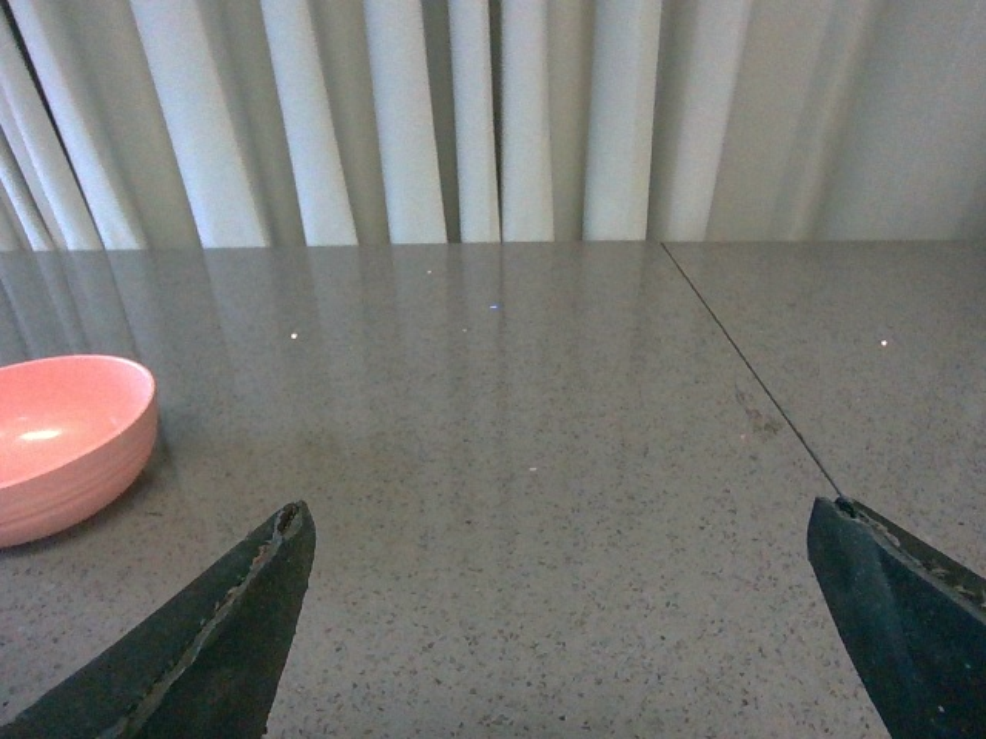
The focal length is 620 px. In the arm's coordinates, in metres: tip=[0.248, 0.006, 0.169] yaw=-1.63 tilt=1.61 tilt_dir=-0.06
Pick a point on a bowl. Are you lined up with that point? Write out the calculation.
Bowl: at (77, 414)
Where the gripper would land, going straight down: below the image
Offset right in the image ~ -0.274 m
Offset up in the image ~ 0.246 m
Image right, in the arm's axes = (cos(yaw), sin(yaw)) = (cos(-1.63), sin(-1.63)) = (-0.059, -0.998)
Image up, in the arm's axes = (-sin(yaw), cos(yaw)) = (0.998, -0.059)
Move = offset right * image right + offset up * image up = -0.274 * (-0.059, -0.998) + 0.246 * (0.998, -0.059) = (0.262, 0.259) m
Target = tip + move = (0.248, 0.006) + (0.262, 0.259) = (0.510, 0.265) m
Length of the move = sqrt(0.262**2 + 0.259**2) = 0.368 m
Lined up (within 0.02 m)? 0.368 >= 0.02, so no
